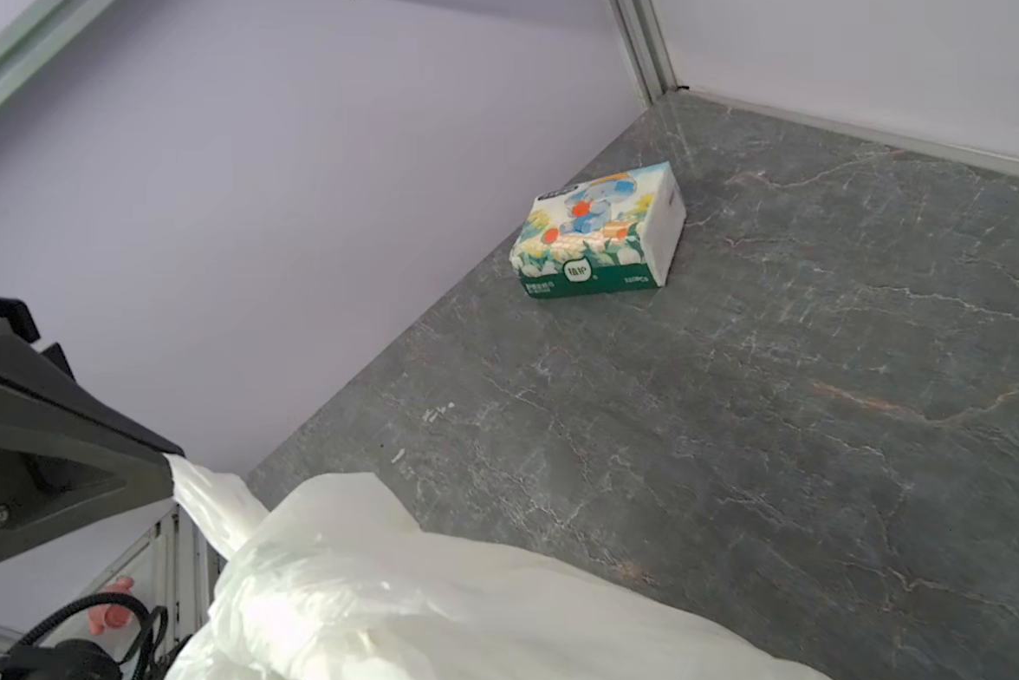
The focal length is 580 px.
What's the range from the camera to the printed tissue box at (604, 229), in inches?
Roughly 19.6 inches from the viewpoint.
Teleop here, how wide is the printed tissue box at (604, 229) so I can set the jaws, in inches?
I'd say 3.9 inches.
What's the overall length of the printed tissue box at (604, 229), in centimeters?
It's 16.0 centimeters long.
